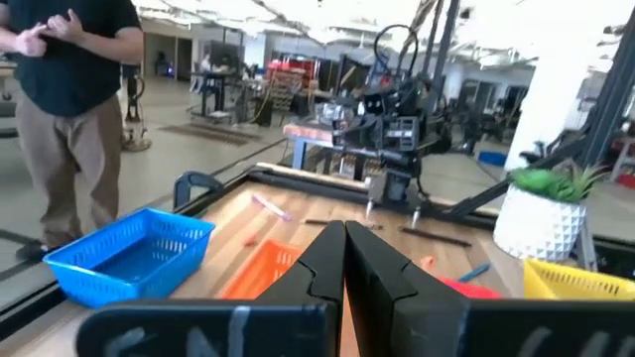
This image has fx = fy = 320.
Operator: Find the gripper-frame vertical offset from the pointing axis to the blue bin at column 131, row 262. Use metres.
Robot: Down by 0.186 metres
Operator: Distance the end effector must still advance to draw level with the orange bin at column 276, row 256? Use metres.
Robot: 0.260 metres
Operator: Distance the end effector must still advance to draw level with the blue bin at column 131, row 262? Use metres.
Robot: 0.257 metres
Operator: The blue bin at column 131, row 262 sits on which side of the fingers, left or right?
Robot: Left
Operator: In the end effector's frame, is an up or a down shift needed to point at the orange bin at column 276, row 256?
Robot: Down
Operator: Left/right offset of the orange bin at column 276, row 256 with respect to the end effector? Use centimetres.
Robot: Left by 6.7 centimetres
